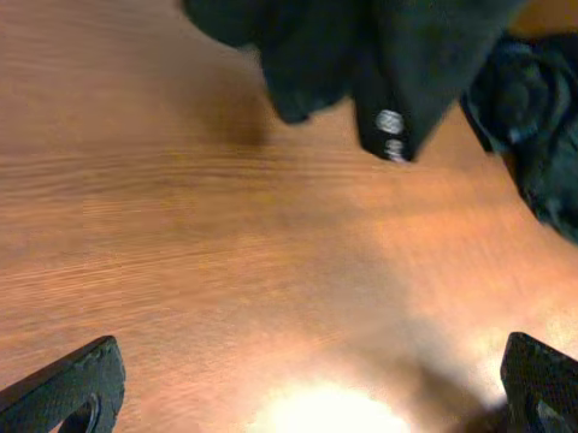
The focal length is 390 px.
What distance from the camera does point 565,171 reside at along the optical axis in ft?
2.085

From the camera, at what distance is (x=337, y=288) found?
0.397m

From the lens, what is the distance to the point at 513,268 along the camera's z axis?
0.561 metres

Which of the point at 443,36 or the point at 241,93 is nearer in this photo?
the point at 443,36

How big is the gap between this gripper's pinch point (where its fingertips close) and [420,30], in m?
0.221

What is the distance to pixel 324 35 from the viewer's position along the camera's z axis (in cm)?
27.5

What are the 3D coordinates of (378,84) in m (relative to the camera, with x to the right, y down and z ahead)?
(0.065, -0.095, 0.278)

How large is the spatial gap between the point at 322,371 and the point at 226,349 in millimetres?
93

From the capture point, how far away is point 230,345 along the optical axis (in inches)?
12.83

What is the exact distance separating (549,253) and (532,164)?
0.155 m

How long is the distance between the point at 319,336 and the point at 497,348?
0.889 ft

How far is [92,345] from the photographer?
8.9 centimetres

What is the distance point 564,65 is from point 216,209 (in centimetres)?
62.7

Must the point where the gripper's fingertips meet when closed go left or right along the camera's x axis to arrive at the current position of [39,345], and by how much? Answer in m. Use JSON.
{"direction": "left", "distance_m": 0.170}

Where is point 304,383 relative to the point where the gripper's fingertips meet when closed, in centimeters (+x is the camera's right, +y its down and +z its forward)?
(0.8, 11.3, 24.8)

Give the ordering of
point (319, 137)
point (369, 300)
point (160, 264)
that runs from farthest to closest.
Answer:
point (319, 137) > point (369, 300) > point (160, 264)

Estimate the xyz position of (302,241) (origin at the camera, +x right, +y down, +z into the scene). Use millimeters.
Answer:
(14, 25, 398)

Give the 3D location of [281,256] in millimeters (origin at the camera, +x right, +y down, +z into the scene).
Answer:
(-7, 39, 379)

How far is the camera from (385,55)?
0.841ft

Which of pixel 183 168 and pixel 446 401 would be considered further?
pixel 446 401

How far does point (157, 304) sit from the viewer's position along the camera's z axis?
12.25 inches

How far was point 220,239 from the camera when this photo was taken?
356mm

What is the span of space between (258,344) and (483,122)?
560 millimetres

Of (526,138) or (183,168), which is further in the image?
(526,138)

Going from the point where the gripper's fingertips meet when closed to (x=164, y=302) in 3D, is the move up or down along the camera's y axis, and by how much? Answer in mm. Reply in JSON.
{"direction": "down", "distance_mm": 34}

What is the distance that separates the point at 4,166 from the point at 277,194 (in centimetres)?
22.3

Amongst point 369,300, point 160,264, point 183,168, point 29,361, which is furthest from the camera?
point 369,300
